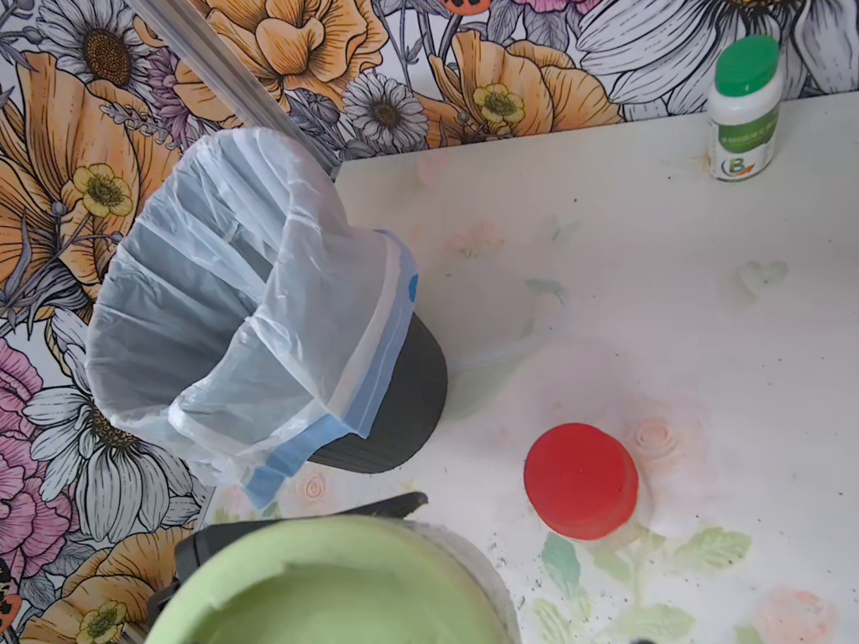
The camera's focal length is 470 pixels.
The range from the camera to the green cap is 35.9 centimetres.
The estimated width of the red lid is 6.7 centimetres.
